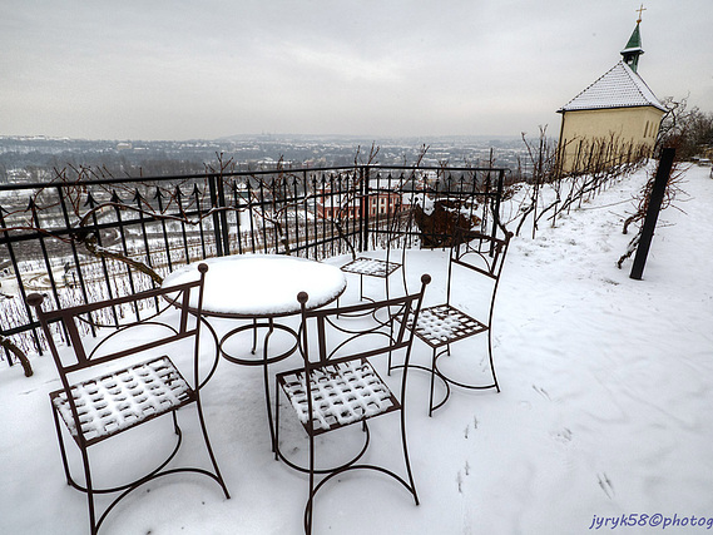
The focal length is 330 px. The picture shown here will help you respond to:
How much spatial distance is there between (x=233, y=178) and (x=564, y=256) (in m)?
5.08

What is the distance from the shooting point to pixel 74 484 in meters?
1.61

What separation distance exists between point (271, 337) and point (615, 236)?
6.43 m

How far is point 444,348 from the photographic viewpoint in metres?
2.85

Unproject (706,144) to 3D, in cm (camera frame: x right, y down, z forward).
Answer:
(3157, -1110, 2984)

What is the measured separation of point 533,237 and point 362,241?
339 centimetres

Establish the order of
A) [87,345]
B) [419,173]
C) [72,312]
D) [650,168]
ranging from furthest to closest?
[650,168]
[419,173]
[87,345]
[72,312]

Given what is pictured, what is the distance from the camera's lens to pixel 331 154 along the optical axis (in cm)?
1722

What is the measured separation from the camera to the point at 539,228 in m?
7.13

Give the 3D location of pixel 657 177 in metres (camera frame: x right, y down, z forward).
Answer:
(3.45, -1.04, 3.80)

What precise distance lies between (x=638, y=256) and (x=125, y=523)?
5.61m

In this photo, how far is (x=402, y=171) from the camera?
5319 mm

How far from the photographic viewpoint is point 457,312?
246 centimetres

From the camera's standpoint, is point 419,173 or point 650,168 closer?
point 419,173

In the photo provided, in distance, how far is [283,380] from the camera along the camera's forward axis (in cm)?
159

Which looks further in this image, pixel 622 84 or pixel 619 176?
pixel 622 84

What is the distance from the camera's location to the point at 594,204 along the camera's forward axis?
342 inches

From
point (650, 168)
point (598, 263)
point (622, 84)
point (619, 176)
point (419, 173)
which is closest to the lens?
point (598, 263)

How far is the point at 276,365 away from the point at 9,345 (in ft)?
5.80

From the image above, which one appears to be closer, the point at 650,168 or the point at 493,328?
the point at 493,328

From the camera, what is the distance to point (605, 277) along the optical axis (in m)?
4.49

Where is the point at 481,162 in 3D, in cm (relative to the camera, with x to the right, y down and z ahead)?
(286, -240, 760)

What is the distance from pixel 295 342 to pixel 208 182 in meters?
1.86
